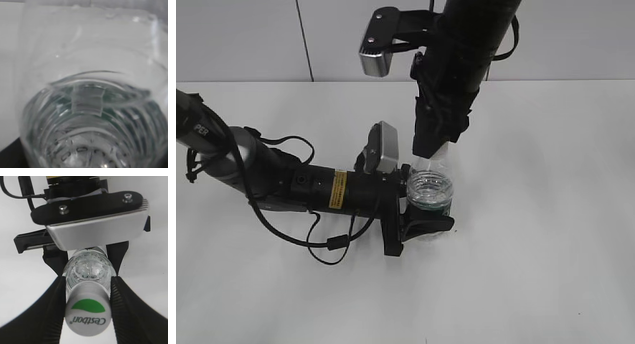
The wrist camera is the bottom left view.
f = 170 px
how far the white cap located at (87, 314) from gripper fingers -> About 1.8 centimeters from the white cap located at (87, 314).
